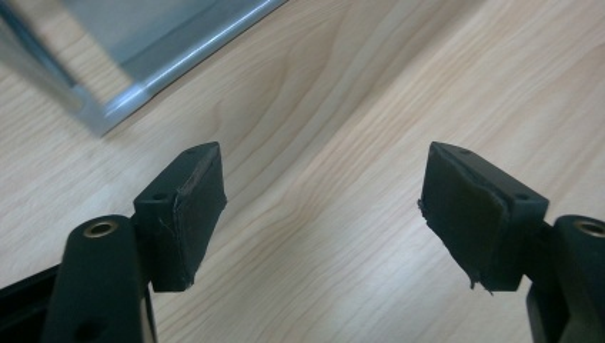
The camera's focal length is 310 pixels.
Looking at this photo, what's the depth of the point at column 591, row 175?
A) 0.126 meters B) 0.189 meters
B) 0.189 meters
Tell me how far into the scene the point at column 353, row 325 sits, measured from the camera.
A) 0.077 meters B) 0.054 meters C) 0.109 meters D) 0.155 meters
D) 0.155 meters
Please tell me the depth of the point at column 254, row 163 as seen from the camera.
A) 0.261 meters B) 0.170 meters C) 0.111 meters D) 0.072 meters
B) 0.170 meters
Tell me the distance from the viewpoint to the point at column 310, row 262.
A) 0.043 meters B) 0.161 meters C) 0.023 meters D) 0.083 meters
B) 0.161 meters
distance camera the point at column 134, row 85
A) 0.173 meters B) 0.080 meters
A) 0.173 meters
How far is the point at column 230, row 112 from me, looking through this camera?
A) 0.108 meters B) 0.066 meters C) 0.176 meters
C) 0.176 meters
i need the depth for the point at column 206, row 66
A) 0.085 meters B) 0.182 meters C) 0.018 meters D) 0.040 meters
B) 0.182 meters
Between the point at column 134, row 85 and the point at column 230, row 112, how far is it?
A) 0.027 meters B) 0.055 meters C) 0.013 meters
B) 0.055 meters
